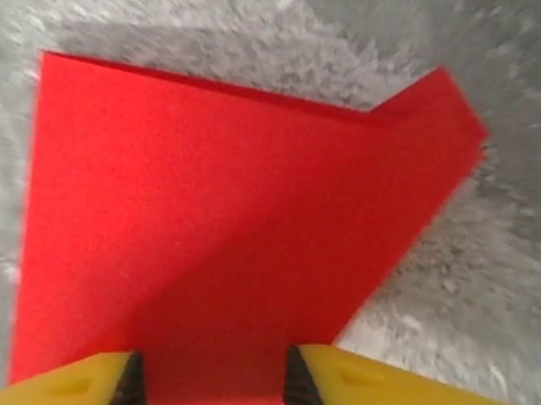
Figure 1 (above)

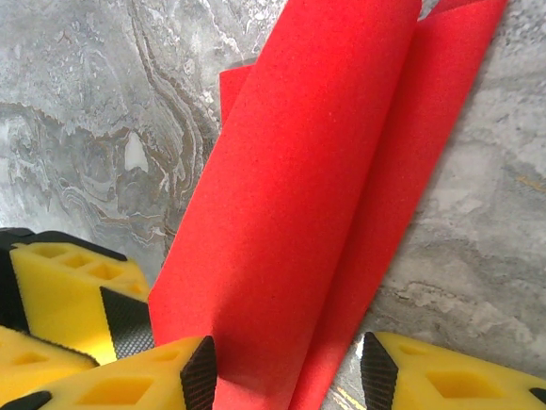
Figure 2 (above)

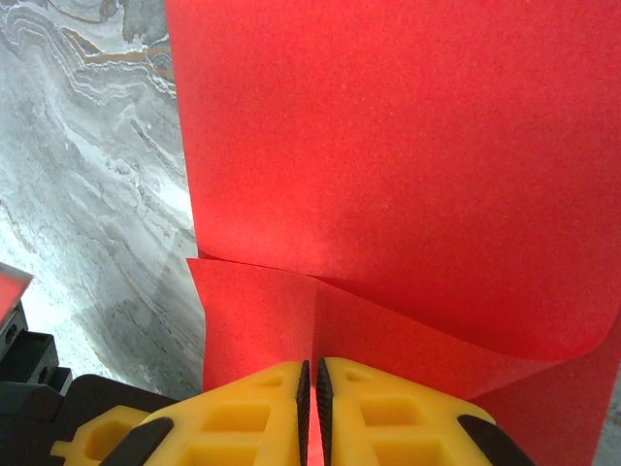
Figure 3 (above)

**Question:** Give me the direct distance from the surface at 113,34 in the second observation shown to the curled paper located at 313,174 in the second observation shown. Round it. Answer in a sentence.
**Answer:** The segment joining the surface at 113,34 in the second observation shown and the curled paper located at 313,174 in the second observation shown has a length of 14cm.

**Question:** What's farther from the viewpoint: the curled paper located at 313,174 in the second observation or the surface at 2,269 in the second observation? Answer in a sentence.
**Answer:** In terms of distance to the camera, between the curled paper located at 313,174 in the second observation and the surface at 2,269 in the second observation the larger belongs to the surface at 2,269 in the second observation.

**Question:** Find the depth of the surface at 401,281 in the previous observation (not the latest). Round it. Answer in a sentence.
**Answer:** The range from the camera to the surface at 401,281 in the previous observation (not the latest) is 9cm.

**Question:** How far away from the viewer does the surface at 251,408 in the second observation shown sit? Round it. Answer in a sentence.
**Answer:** The surface at 251,408 in the second observation shown has a depth from the camera of 10cm.

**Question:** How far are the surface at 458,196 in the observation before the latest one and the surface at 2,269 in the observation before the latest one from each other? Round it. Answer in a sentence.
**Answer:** The 3D distance between the surface at 458,196 in the observation before the latest one and the surface at 2,269 in the observation before the latest one comes to 15cm.

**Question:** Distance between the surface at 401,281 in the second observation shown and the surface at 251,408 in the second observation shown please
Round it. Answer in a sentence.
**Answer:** Measured in 3D, the distance from the surface at 401,281 in the second observation shown to the surface at 251,408 in the second observation shown is 5cm.

